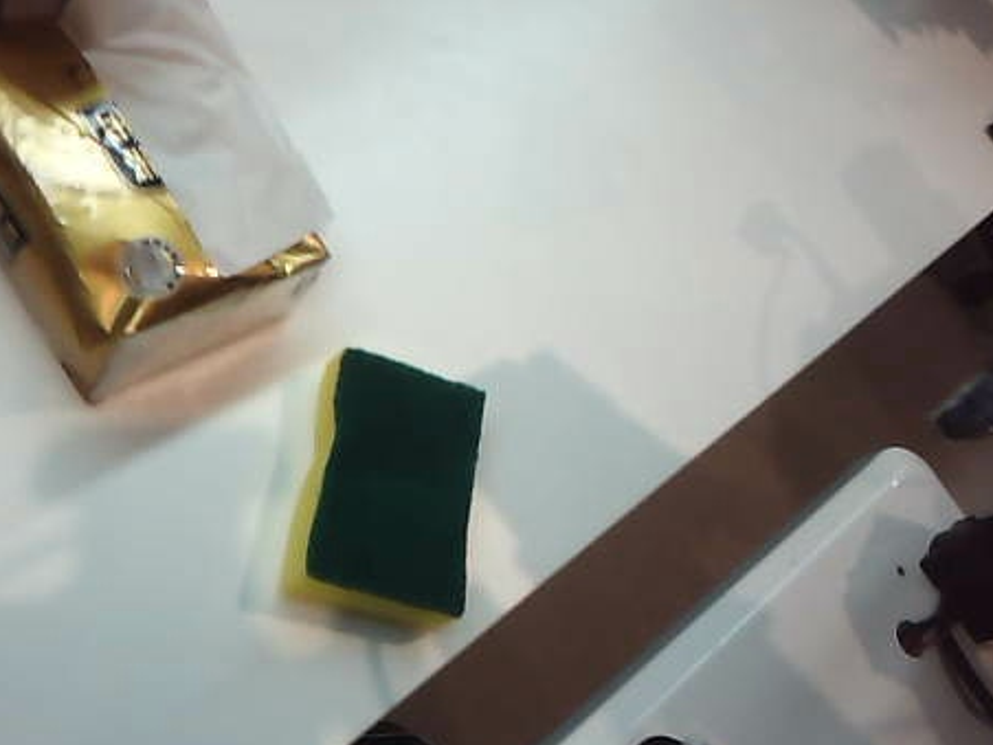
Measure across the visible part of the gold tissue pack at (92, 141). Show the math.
Actual size ≈ 13.9 cm
Edge pixels: (20, 24), (217, 344)
Apparent size = √((217 − 20)² + (344 − 24)²) = 376 px
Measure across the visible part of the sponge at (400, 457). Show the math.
Actual size ≈ 10.5 cm
Edge pixels: (368, 613), (418, 370)
Apparent size = √((418 − 368)² + (613 − 370)²) = 248 px
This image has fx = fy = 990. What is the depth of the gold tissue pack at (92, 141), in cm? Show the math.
Distance = focal length × actual size ÷ apparent size = 990 × 13.9 ÷ 376 = 36.6 cm
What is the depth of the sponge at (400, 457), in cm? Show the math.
Distance = focal length × actual size ÷ apparent size = 990 × 10.5 ÷ 248 = 41.9 cm
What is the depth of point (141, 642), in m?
0.367
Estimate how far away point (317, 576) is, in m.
0.374
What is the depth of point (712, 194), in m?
0.606
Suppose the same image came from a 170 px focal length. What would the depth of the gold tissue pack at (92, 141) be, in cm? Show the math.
Distance = focal length × actual size ÷ apparent size = 170 × 13.9 ÷ 376 = 6.3 cm
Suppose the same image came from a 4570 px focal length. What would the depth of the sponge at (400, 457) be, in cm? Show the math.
Distance = focal length × actual size ÷ apparent size = 4570 × 10.5 ÷ 248 = 193.5 cm
